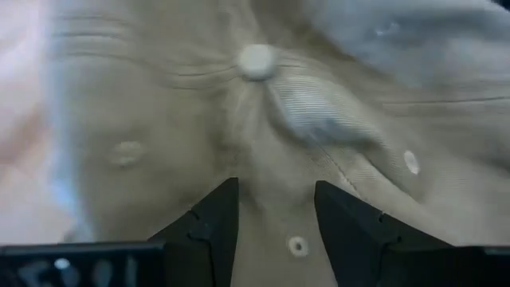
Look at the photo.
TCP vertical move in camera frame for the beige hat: Up.
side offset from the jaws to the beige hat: Left 1.4 inches.
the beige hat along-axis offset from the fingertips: 1.7 inches.
